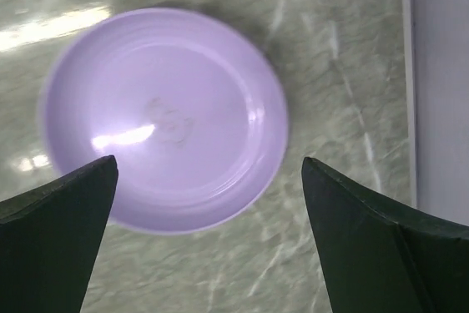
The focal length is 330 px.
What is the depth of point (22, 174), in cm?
30.7
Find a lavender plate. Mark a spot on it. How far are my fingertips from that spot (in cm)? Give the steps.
Where the fingertips would meet: pixel (207, 163), depth ≈ 14.9 cm
Lavender plate: pixel (163, 90), depth ≈ 27.8 cm
Ahead = object depth - fingertip depth = 27.8 - 14.9 = 12.9 cm
Right of the fingertips ≈ -4.1 cm
Down from the fingertips ≈ -4.6 cm
Total distance = √(ahead² + right² + down²) = √(12.9² + (-4.1)² + (-4.6)²) = 14.3 cm
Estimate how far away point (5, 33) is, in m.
0.257
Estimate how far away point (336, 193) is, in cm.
10.3
